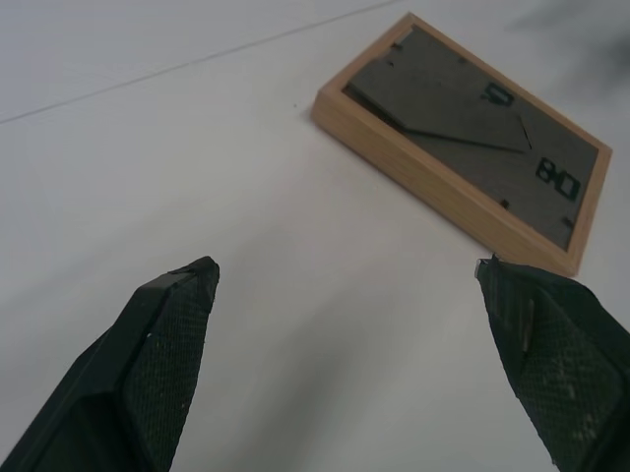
The estimated depth of point (506,315) from the camera is 3in.
Point (303,277) appears at a camera distance of 7in.
In this image, the depth of point (319,337) is roughly 7in.
